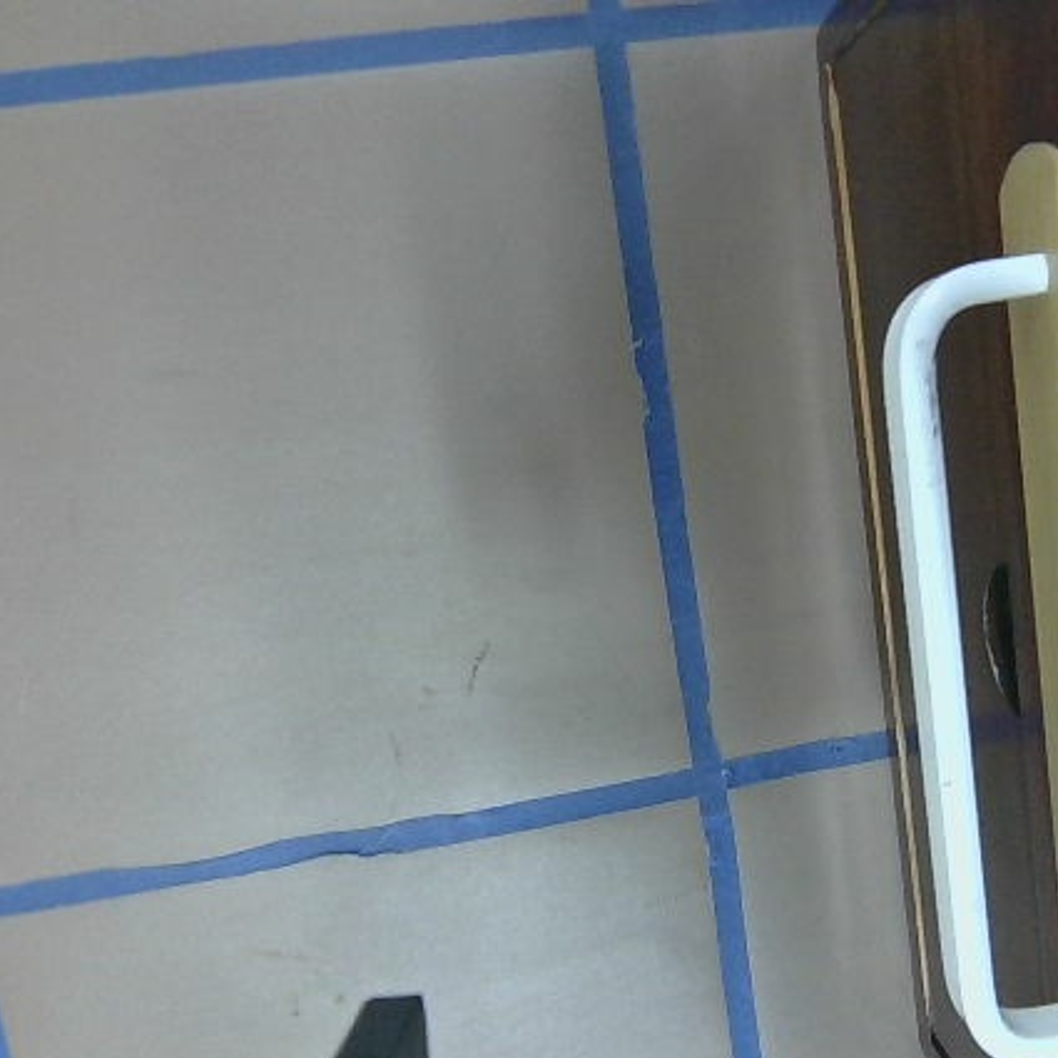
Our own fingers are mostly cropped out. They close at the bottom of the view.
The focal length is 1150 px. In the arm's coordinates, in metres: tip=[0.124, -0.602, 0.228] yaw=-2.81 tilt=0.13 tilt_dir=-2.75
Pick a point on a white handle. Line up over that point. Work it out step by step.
White handle: pixel (1051, 1034)
Spot straight below the gripper: (634, 704)
Offset right in the picture ≈ 0.073 m
Offset up in the picture ≈ -0.043 m
Picture right, in the arm's axes = (cos(yaw), sin(yaw)) = (cos(-2.81), sin(-2.81)) = (-0.946, -0.326)
Picture up, in the arm's axes = (-sin(yaw), cos(yaw)) = (0.326, -0.946)
Move = offset right · picture right + offset up · picture up = 0.073 · (-0.946, -0.326) + (-0.043) · (0.326, -0.946) = (-0.083, 0.017) m
Goal = tip + move = (0.124, -0.602) + (-0.083, 0.017) = (0.041, -0.585) m
Length of the move = √((-0.083)² + 0.017²) = 0.085 m
Lined up already (within 0.02 m)? 0.085 ≥ 0.02, so no
